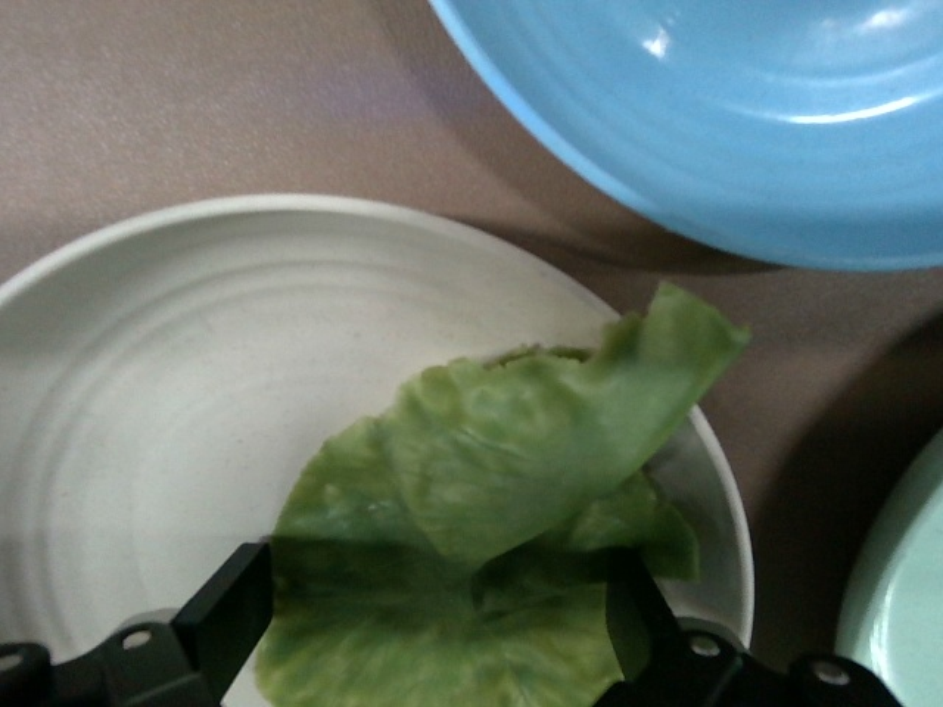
Imagine wiping the image blank with a sideways stroke beginning at the left border. Does the blue plate near (737, 117) vanish ahead of the centre point? no
Does dragging the blue plate near (737, 117) rightward take it away from the middle of the image? yes
